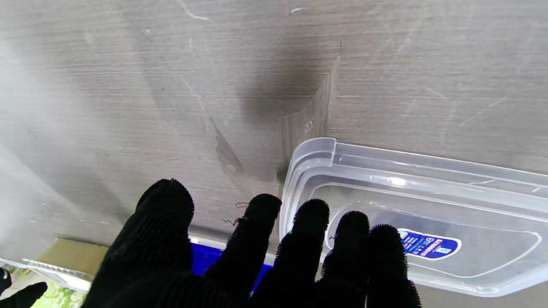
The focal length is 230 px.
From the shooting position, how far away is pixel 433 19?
0.092 m

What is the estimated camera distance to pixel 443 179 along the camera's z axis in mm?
137

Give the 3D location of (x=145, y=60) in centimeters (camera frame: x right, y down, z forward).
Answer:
(-7.0, -5.9, 13.4)

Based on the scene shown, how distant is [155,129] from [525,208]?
24.3 cm

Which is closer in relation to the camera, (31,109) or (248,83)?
(248,83)

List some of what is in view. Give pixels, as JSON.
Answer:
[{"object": "clear lid", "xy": [428, 223]}]

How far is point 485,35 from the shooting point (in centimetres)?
9.1

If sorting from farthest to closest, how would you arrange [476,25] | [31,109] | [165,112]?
1. [31,109]
2. [165,112]
3. [476,25]

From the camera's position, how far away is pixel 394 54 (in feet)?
0.341

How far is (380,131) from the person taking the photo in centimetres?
13.3

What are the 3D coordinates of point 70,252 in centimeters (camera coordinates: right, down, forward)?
(-34.7, 15.7, 40.7)

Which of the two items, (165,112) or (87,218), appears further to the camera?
(87,218)

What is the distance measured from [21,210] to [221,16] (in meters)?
0.514

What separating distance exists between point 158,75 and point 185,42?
0.099 feet

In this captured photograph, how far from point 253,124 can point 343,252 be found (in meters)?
0.090

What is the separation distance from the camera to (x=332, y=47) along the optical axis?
0.108 meters

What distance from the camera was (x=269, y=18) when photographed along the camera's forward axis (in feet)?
0.344

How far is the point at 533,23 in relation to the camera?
0.085 m
